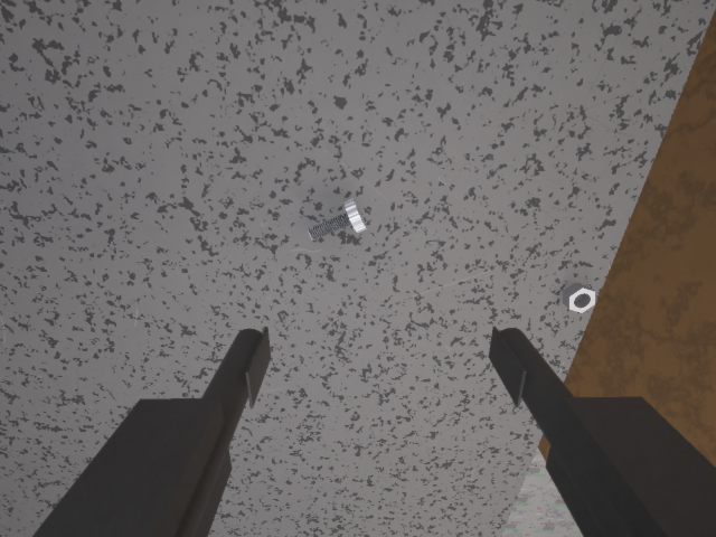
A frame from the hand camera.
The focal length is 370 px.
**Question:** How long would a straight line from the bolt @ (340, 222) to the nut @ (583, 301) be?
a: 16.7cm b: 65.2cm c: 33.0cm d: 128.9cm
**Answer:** a

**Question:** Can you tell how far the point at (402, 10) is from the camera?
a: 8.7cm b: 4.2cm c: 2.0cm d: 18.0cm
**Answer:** d

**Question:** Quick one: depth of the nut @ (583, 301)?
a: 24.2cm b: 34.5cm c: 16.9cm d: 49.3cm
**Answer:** a

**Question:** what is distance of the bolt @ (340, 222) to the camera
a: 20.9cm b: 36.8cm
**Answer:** a

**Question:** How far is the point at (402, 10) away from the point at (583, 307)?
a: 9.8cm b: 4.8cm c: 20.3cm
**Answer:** c

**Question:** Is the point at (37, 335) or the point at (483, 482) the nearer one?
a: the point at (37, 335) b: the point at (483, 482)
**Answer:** a

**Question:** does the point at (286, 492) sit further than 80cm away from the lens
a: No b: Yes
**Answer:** a

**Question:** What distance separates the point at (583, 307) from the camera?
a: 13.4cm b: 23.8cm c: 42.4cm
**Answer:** b

